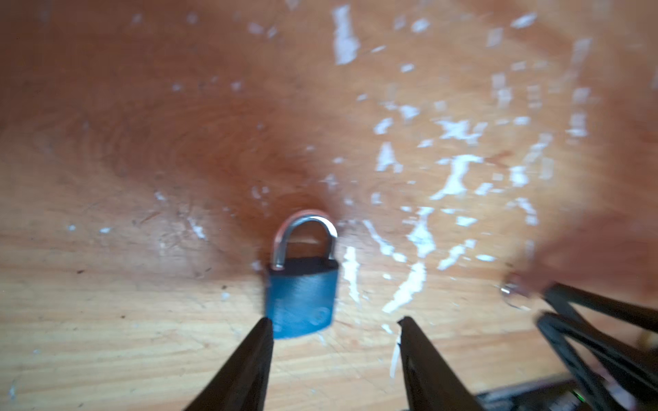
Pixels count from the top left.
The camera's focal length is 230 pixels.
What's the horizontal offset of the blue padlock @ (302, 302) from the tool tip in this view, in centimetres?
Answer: left by 1.4 centimetres
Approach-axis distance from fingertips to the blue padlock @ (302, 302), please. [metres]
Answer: 0.018 metres
